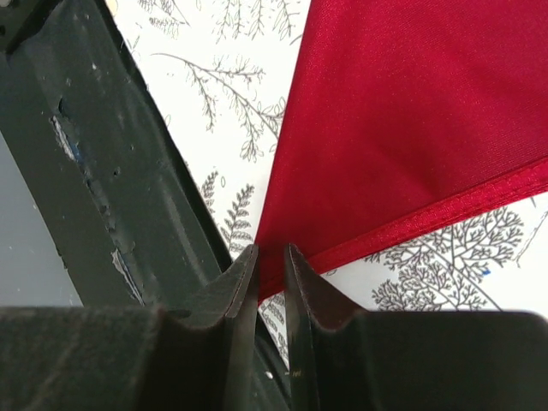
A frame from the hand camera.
depth of the point at (119,125)	7.3 inches.
farther target (the point at (464,36), the point at (288,154))	The point at (288,154).
the point at (153,125) depth value	7.0 inches.
line length the point at (119,125) to the point at (288,154)	4.2 inches.
the point at (262,48) depth value	5.5 inches.
depth at the point at (277,104)	5.6 inches.
est. distance the point at (277,104) to the point at (262,48)	0.9 inches.
sensor-to-point at (366,75) distance	4.8 inches.
